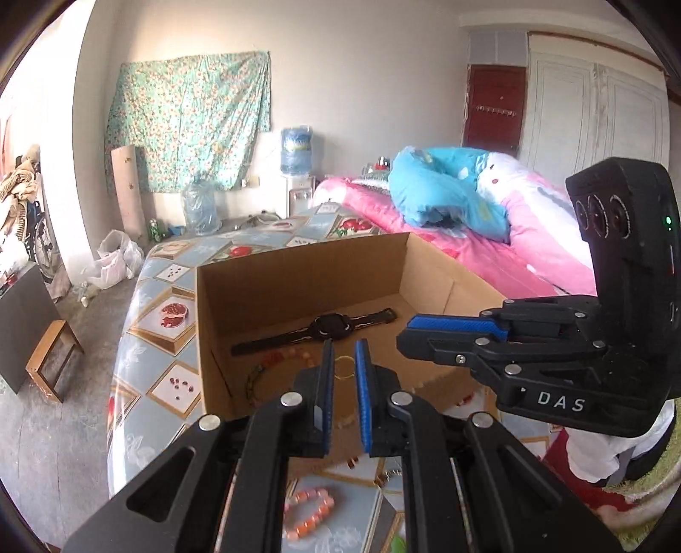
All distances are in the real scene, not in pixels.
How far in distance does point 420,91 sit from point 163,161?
2.471 meters

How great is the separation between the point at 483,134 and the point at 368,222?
106.30 inches

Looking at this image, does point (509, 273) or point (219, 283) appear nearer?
point (219, 283)

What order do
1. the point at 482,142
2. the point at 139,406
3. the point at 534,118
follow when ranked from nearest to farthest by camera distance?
the point at 139,406 < the point at 534,118 < the point at 482,142

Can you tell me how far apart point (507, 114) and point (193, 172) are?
304.3 cm

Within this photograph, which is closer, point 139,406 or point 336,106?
point 139,406

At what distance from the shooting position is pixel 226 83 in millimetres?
1355

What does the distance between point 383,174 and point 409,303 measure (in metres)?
0.653

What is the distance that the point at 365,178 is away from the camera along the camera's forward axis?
0.897 meters

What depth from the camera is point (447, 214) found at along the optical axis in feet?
1.929

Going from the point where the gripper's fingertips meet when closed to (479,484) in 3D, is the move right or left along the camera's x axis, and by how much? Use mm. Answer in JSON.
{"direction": "right", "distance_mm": 37}

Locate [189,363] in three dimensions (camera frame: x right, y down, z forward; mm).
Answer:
(-191, 96, 281)

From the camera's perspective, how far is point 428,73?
76.86 inches

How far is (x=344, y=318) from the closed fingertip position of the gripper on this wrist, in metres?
0.220

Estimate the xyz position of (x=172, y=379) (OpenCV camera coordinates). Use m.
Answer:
(-0.204, 0.112, 0.256)

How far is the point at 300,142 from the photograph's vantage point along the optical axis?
1.742 meters

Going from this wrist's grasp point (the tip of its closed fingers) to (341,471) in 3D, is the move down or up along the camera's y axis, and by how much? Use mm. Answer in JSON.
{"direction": "down", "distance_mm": 135}

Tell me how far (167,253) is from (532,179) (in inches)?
37.36

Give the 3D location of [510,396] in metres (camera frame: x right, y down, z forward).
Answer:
(0.067, 0.043, 0.081)

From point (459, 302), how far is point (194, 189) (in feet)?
6.135

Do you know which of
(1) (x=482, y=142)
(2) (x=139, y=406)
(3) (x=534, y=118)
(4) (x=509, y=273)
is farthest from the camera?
(1) (x=482, y=142)

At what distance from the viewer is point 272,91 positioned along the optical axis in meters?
1.576

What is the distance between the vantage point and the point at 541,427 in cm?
21.8

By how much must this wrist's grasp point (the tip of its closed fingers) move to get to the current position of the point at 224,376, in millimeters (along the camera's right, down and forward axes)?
(-128, 64, 127)

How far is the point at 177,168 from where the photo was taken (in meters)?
1.533

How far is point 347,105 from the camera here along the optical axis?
189.2cm

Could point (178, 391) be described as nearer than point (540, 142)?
Yes
